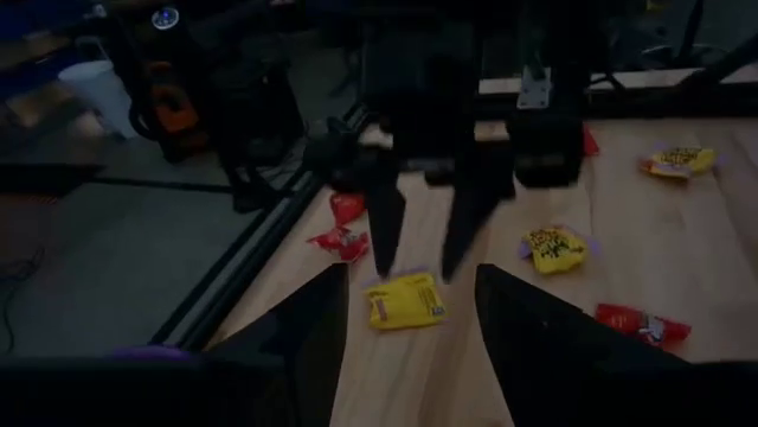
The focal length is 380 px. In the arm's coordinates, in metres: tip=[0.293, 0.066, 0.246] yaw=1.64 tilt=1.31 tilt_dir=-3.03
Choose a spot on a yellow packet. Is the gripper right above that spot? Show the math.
Yellow packet: pixel (404, 300)
Where the gripper would land: below the picture
Error right in the picture: about -0.025 m
Error up in the picture: about 0.202 m
Picture right, in the arm's axes = (cos(yaw), sin(yaw)) = (cos(1.64), sin(1.64)) = (-0.069, 0.998)
Picture up, in the arm's axes = (-sin(yaw), cos(yaw)) = (-0.998, -0.069)
Move = error right * picture right + error up * picture up = -0.025 * (-0.069, 0.998) + 0.202 * (-0.998, -0.069) = (-0.200, -0.039) m
Target = tip + move = (0.293, 0.066) + (-0.200, -0.039) = (0.093, 0.027) m
Length of the move = sqrt((-0.200)^2 + (-0.039)^2) = 0.204 m
Lined up (within 0.02 m)? 0.204 >= 0.02, so no
